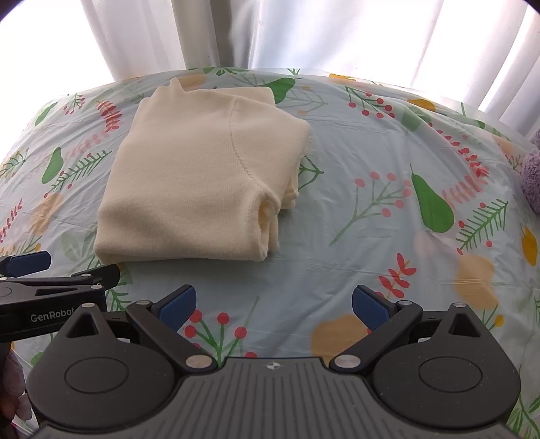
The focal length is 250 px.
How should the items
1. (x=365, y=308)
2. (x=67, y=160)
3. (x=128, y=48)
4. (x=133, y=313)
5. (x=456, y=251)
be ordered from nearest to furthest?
(x=133, y=313), (x=365, y=308), (x=456, y=251), (x=67, y=160), (x=128, y=48)

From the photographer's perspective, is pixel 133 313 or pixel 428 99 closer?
pixel 133 313

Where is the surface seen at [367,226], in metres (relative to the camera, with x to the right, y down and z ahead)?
(0.098, -0.002, 0.253)

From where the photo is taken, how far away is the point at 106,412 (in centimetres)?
3.2

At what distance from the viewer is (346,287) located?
224mm

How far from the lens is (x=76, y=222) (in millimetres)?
259

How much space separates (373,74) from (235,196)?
425mm

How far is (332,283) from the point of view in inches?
8.90

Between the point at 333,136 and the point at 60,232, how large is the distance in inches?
15.55

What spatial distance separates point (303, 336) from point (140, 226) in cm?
17.6

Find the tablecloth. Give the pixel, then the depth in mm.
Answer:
(371,152), 301 mm

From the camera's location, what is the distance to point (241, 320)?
8.36 inches

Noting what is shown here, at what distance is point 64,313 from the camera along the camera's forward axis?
0.094 meters

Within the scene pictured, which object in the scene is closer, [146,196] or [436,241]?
[146,196]

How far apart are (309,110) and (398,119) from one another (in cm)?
14.0

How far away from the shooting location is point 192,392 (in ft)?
0.146

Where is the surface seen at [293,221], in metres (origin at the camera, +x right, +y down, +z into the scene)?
(0.020, -0.008, 0.256)

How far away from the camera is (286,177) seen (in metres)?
0.226
